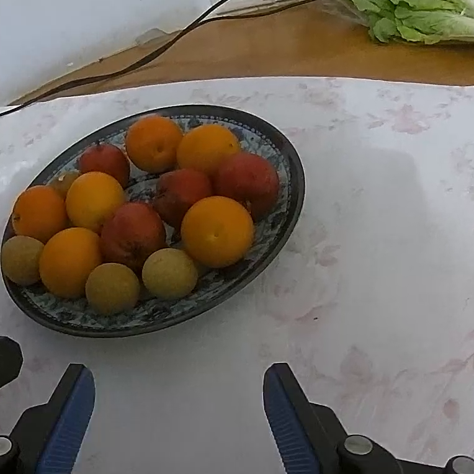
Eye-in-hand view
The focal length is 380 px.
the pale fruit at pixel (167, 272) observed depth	0.160 m
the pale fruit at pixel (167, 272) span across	0.024 m
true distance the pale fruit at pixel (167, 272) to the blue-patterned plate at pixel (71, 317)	0.052 m
